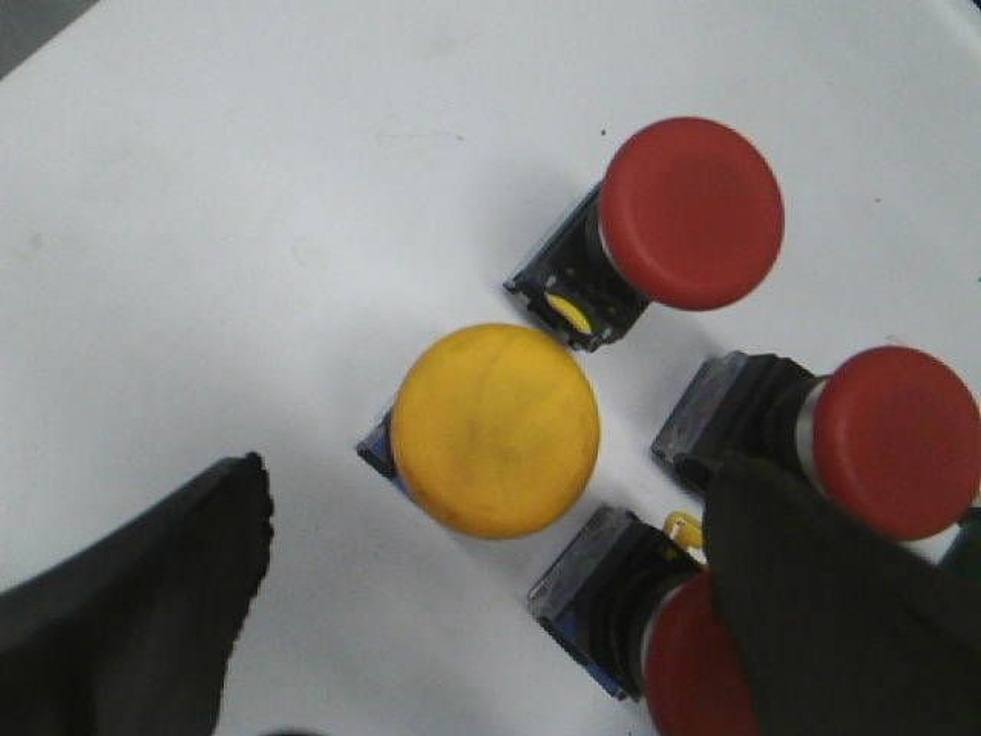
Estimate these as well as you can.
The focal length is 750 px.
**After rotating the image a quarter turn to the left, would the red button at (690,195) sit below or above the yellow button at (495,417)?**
Above

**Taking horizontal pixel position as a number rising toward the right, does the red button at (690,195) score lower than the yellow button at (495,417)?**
No

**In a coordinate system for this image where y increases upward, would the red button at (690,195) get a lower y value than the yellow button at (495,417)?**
No

